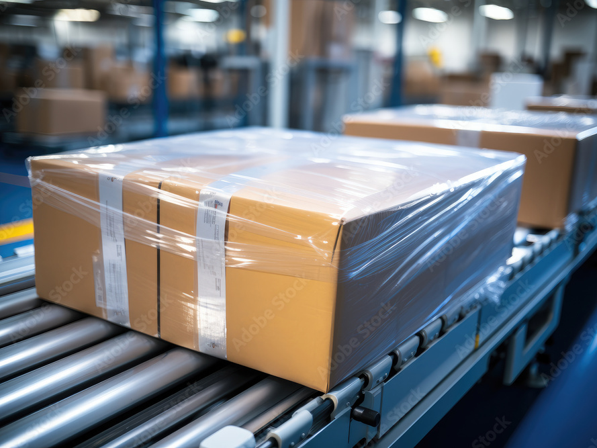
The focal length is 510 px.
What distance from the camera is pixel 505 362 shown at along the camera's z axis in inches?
71.1

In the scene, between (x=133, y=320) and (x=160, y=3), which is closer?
(x=133, y=320)

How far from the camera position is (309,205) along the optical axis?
0.87 metres

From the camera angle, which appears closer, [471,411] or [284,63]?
[471,411]

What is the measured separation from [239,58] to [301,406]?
22.3ft

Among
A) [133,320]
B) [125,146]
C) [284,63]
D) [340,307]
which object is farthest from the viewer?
[284,63]

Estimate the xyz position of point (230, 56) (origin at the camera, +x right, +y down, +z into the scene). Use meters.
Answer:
(-1.28, -3.17, 9.61)

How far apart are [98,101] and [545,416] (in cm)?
579

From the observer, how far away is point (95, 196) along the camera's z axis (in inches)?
42.8

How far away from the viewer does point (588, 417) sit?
1845 millimetres

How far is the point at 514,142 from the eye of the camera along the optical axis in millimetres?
1874

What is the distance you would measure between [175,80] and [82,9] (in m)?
4.78

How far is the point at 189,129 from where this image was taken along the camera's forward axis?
8284 mm

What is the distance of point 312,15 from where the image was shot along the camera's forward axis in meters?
5.61

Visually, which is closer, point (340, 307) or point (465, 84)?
point (340, 307)

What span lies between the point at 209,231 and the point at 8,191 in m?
4.28

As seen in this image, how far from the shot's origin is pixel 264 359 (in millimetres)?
950

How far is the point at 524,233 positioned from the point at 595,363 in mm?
835

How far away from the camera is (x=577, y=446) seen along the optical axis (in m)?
1.68

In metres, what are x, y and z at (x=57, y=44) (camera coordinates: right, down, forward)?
(-5.10, -3.79, 10.81)

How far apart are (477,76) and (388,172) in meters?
10.4

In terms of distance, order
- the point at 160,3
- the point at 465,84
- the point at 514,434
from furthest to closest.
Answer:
1. the point at 465,84
2. the point at 160,3
3. the point at 514,434

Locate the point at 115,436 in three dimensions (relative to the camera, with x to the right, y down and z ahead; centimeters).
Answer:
(-31, 36, 86)
